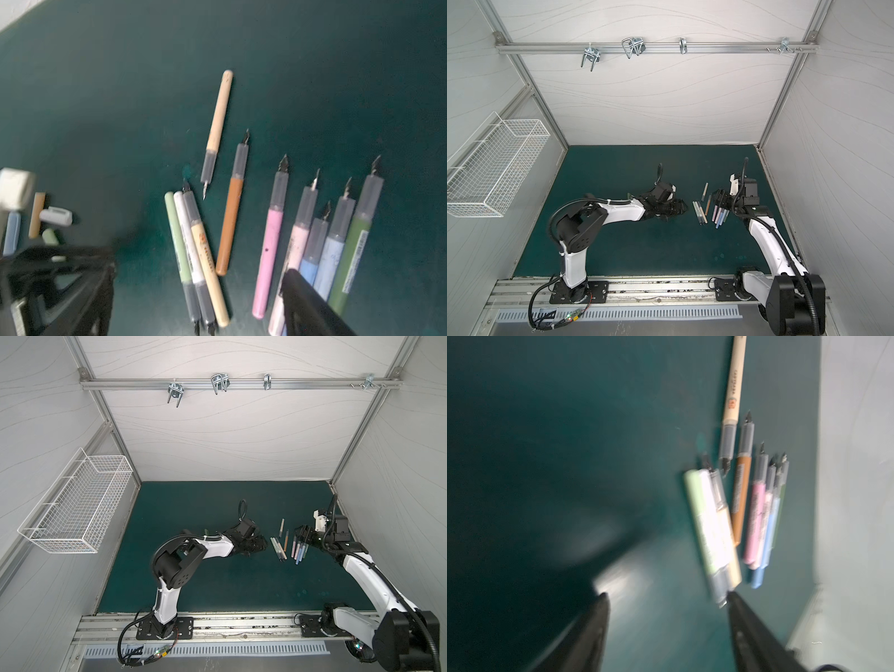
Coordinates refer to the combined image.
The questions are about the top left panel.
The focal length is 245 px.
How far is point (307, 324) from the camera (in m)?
0.070
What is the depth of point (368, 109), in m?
0.196
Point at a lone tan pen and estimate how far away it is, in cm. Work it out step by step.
Pixel: (218, 126)
Edges: (203, 195), (227, 70)
Size in pixels = √((227 − 203)² + (195 − 70)²) = 127 px
Actual size ≈ 12.2 cm
Distance from the camera = focal length × actual size / size in pixels = 245 × 12.2 / 127 = 23.5 cm
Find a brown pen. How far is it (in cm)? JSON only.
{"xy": [229, 225], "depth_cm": 21.9}
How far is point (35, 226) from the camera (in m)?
0.346
